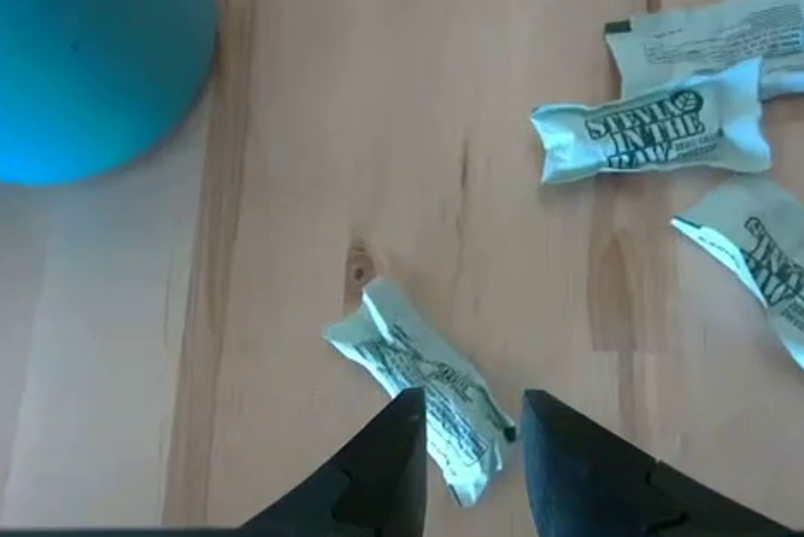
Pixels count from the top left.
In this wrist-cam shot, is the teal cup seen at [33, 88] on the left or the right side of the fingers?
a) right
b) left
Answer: b
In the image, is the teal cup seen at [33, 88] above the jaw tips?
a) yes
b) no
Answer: a
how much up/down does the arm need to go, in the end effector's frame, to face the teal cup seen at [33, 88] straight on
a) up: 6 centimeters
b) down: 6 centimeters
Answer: a
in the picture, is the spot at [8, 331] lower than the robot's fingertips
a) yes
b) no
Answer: b
